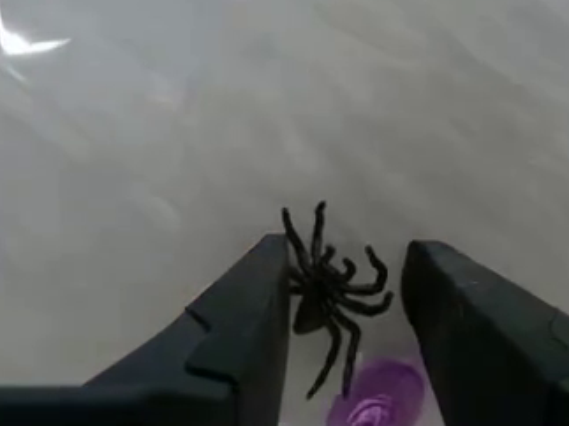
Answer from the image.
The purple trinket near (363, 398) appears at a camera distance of ten centimetres.
